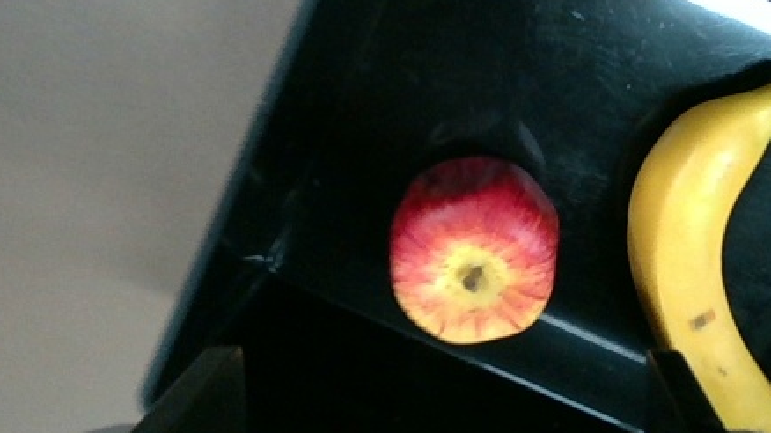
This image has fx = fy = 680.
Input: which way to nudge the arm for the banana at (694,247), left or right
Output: Right
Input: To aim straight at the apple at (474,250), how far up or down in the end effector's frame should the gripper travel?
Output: 10 mm up
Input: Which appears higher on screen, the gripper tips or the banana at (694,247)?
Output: The banana at (694,247)
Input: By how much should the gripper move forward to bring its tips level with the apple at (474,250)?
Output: Approx. 88 mm
